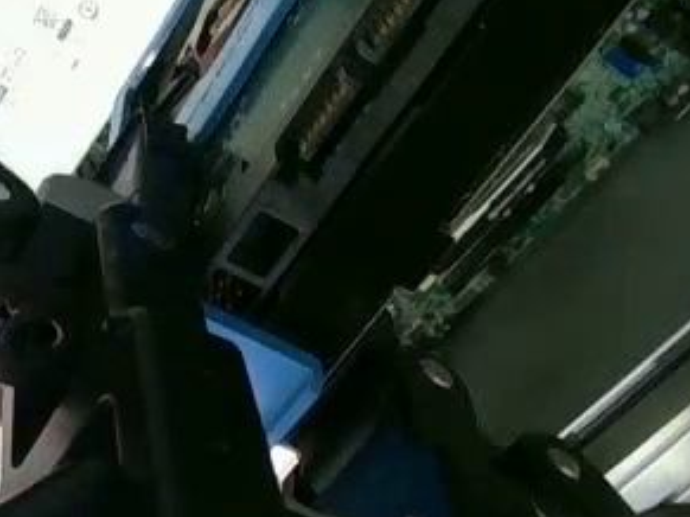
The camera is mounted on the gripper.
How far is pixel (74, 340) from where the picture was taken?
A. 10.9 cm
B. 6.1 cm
A.
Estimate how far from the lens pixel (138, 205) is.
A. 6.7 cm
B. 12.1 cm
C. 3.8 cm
B.
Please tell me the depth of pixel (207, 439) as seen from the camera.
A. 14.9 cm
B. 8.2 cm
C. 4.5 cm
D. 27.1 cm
B.
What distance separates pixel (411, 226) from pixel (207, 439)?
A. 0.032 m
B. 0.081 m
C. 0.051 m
C.
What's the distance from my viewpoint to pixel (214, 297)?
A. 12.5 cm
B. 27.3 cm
A.
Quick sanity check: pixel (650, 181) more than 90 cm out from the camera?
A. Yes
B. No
B.
